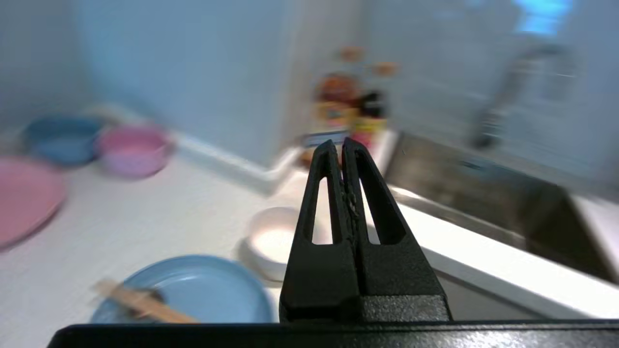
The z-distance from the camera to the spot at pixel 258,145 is 21.1 inches.
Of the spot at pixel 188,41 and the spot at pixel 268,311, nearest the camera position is the spot at pixel 268,311.
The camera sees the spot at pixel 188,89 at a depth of 20.7 inches.
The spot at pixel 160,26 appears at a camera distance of 19.0 inches.
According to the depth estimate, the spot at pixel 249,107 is 19.8 inches from the camera.
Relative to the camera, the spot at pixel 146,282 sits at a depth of 14.7 inches.
